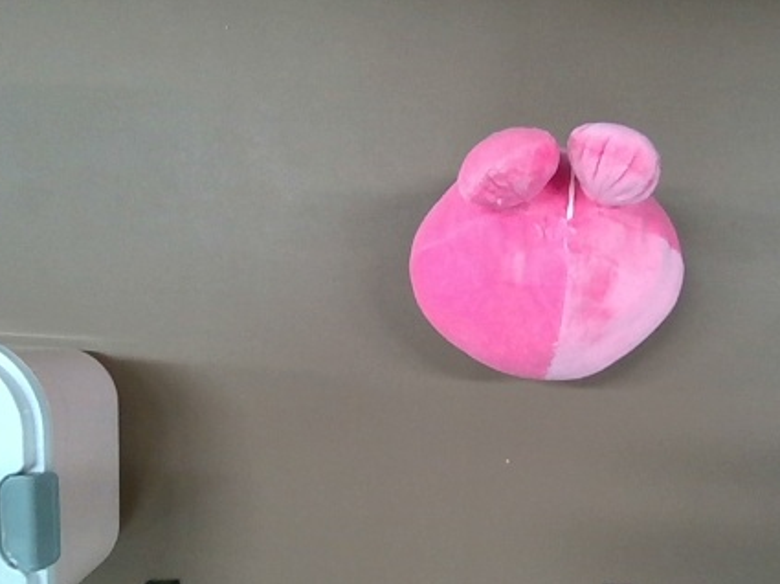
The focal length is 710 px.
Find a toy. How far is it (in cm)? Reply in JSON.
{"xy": [551, 269], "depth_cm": 42.9}
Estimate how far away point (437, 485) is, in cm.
59.4
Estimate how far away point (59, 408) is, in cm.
49.6
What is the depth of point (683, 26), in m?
0.541
